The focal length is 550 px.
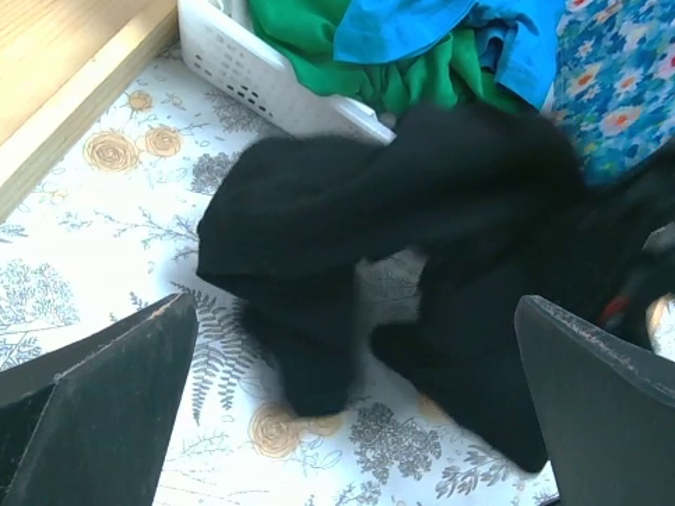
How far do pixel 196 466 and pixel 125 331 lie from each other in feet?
0.928

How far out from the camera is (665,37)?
0.446 m

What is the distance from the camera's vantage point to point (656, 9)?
0.468 meters

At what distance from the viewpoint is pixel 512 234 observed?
0.319m

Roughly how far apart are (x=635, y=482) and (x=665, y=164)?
0.208 meters

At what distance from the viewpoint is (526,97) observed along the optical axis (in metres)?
0.412

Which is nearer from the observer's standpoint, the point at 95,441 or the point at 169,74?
the point at 95,441

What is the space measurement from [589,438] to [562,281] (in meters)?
0.223

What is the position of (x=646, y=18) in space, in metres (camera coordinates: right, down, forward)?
(0.279, -0.211, 0.475)

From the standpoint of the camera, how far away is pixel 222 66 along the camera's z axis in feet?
1.432

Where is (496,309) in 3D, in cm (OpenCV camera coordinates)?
(9.7, 3.4, 33.0)

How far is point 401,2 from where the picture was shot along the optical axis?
0.359 metres

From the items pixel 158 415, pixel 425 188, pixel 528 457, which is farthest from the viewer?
pixel 528 457

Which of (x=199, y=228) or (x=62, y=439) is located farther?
(x=199, y=228)

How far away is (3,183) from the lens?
323mm

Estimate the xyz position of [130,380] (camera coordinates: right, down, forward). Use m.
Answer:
(-0.041, 0.026, 0.111)

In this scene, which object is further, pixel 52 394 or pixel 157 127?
pixel 157 127

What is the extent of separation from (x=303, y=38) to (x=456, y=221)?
0.173m

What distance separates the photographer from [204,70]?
0.456 m

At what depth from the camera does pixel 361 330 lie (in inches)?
18.18

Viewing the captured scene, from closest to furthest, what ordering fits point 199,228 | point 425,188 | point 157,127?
point 425,188 → point 199,228 → point 157,127

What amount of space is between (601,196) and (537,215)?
0.038 metres

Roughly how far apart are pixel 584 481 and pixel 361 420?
0.338 m
